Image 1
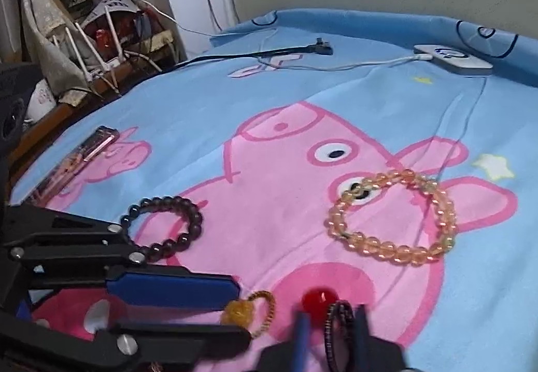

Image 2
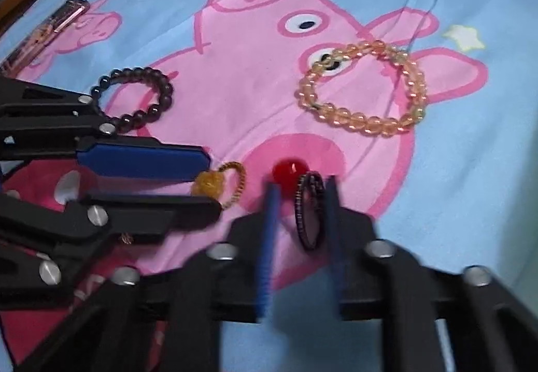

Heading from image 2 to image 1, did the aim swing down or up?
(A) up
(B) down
(A)
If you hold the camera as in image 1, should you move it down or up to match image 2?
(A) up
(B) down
(B)
